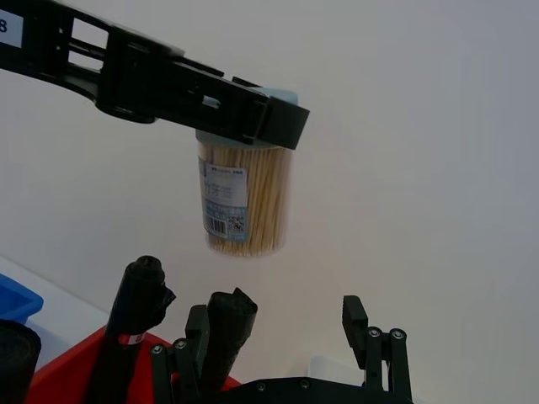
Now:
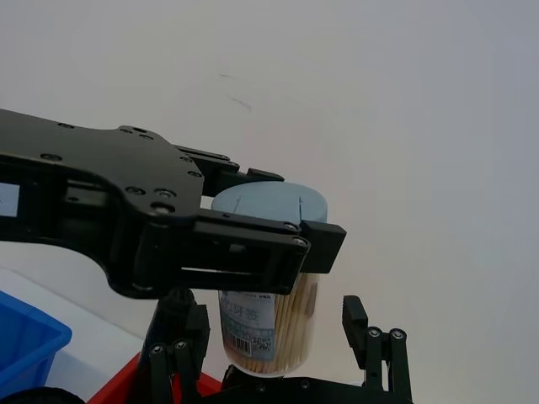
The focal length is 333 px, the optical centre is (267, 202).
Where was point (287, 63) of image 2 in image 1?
[260, 50]
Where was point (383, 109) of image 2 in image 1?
[349, 94]
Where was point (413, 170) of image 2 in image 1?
[377, 152]
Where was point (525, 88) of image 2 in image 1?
[479, 76]
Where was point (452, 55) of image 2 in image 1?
[413, 44]
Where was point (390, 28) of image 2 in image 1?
[356, 17]
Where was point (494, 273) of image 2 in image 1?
[453, 252]
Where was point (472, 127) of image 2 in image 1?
[432, 112]
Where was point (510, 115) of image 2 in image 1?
[467, 101]
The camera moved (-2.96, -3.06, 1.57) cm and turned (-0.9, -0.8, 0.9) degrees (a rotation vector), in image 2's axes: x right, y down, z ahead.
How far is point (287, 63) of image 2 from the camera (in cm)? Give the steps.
Same point in image 1: (260, 50)
Lens distortion: small
Without the rotation = (260, 50) rotated by (0.9, 0.8, -0.9) degrees = (262, 44)
Parallax in x = 262 - 287 = -25 px
Pixels from centre = 262 - 267 = -5 px
Depth = (focal length * move right - pixels from centre * move ahead) / parallax = (333 * (-2.96) - (-5) * 1.57) / (-25) = (-985.68 - (-7.85)) / (-25) = -977.83 / (-25) = 39.1 cm
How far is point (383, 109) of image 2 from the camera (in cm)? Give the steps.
Same point in image 1: (349, 94)
Lens distortion: small
Without the rotation = (349, 94) rotated by (0.9, 0.8, -0.9) degrees = (353, 86)
Parallax in x = 353 - 383 = -30 px
Pixels from centre = 353 - 267 = 86 px
Depth = (focal length * move right - pixels from centre * move ahead) / parallax = (333 * (-2.96) - 86 * 1.57) / (-30) = (-985.68 - 135.02) / (-30) = -1120.7 / (-30) = 37.4 cm
